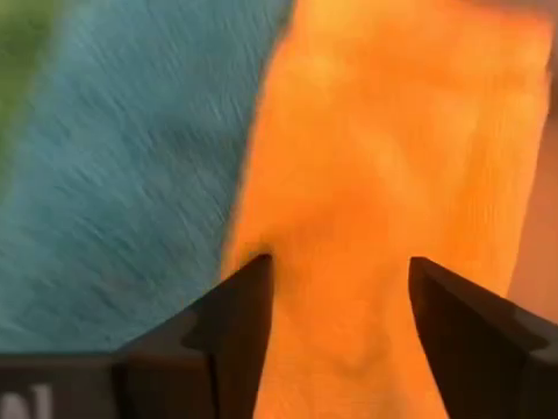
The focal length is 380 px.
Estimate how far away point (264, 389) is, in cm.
9.4
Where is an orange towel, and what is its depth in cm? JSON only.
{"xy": [342, 348], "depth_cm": 9.7}
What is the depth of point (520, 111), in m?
0.11
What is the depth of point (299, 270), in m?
0.10
